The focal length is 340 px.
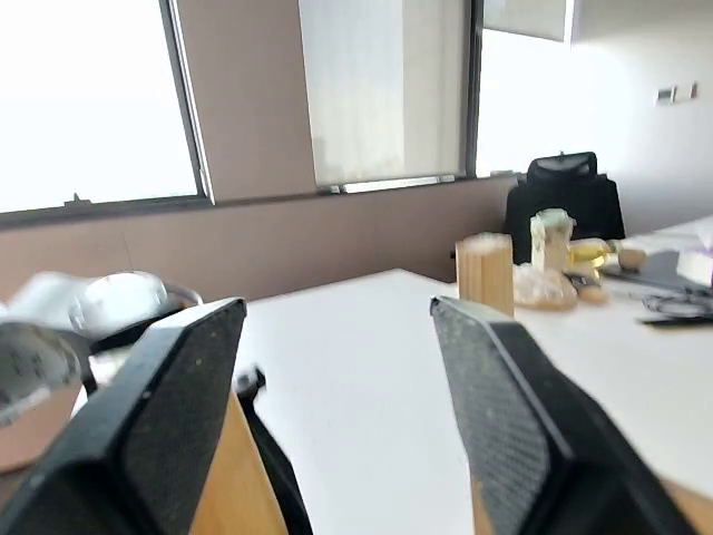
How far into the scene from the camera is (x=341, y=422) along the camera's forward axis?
386 mm

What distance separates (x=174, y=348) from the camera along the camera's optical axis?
0.226 feet

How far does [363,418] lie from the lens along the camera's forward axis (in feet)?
1.281

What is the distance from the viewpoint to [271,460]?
14.2 centimetres

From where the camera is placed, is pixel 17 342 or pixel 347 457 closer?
pixel 17 342

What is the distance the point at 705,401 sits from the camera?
0.363 metres

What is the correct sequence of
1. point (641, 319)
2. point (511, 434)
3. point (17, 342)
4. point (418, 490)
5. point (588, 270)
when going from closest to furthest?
point (511, 434) < point (17, 342) < point (418, 490) < point (641, 319) < point (588, 270)

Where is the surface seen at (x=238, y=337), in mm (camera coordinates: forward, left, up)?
(101, 33, -15)

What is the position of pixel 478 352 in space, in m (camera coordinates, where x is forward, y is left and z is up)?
(0.074, -0.028, -0.015)

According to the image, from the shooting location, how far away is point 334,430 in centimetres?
37.5

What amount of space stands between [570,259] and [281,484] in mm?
865

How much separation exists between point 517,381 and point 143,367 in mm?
70

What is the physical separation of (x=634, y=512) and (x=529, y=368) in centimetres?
2.4

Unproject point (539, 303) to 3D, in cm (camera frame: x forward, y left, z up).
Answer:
(63.3, -35.3, -3.2)

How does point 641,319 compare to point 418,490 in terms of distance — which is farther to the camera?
point 641,319

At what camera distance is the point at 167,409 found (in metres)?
0.064

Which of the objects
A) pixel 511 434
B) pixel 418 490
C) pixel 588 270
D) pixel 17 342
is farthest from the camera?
pixel 588 270

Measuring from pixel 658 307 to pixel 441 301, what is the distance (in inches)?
27.55

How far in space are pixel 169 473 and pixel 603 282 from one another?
878mm

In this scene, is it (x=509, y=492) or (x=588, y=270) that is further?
(x=588, y=270)

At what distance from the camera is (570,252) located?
2.625ft

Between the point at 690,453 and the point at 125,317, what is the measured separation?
1.567 feet

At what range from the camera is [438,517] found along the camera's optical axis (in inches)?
10.75
